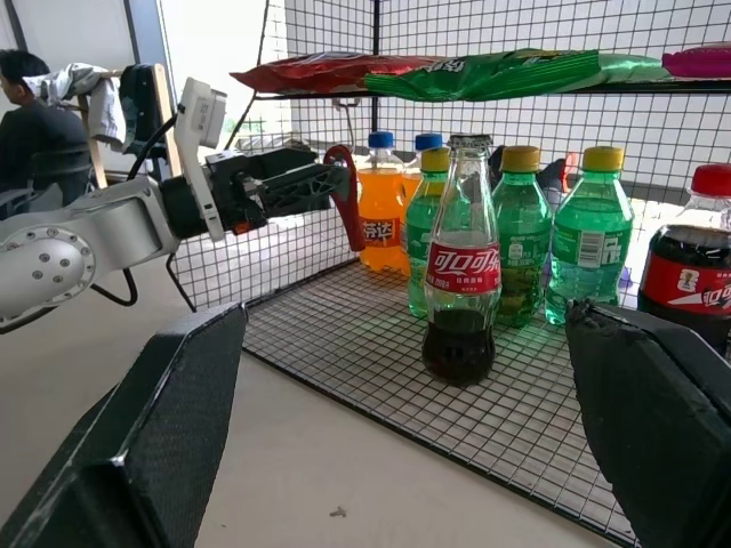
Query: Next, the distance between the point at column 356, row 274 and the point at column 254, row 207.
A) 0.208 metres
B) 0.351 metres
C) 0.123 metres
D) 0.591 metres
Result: A
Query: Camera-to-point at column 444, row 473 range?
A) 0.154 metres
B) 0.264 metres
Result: B
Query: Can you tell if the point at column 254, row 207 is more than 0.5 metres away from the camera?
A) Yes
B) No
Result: B
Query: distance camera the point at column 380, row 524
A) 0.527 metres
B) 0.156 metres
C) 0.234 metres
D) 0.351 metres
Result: C
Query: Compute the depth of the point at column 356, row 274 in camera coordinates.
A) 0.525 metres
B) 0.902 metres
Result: A
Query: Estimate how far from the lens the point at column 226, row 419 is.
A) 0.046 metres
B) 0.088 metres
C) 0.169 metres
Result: B
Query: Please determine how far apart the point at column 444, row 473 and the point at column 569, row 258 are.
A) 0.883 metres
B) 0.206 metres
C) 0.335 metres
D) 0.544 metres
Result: B
